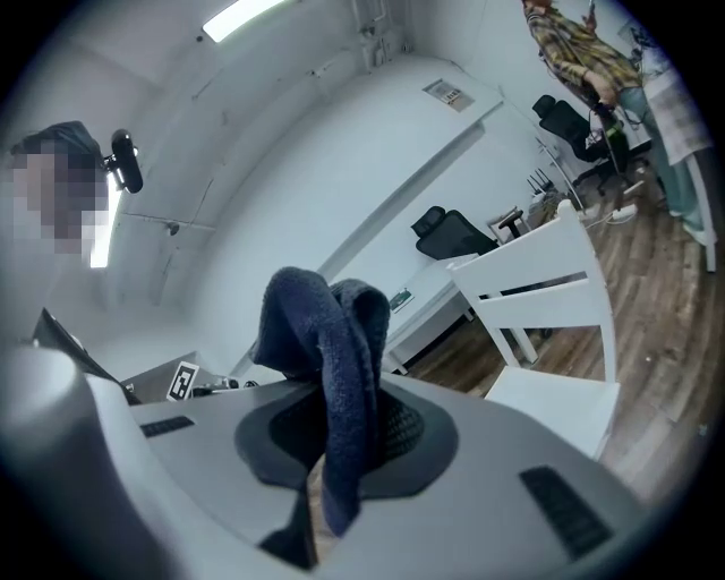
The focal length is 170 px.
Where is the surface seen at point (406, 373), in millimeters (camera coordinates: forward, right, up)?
(1778, 571, -928)

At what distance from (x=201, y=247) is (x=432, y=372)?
3.288 meters

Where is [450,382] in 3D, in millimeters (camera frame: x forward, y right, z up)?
(1153, 745, -720)

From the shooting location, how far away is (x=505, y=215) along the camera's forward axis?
3.080ft

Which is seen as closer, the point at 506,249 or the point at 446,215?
the point at 506,249

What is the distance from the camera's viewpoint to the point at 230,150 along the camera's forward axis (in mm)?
1277

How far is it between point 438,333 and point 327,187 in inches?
76.35

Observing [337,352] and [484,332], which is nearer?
[337,352]

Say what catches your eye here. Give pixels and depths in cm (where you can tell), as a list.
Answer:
- cloth (335, 340): 5.4 cm
- chair (544, 295)

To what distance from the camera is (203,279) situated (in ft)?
6.728

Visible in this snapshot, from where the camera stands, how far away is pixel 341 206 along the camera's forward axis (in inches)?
62.95

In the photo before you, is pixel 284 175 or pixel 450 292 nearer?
pixel 450 292

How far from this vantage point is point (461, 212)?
4.926 ft

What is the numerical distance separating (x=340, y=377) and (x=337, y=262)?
5.927ft

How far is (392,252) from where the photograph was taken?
66.72 inches

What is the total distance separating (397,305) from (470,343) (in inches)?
35.39

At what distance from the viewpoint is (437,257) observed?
1.301 metres

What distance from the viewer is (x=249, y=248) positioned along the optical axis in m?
1.836
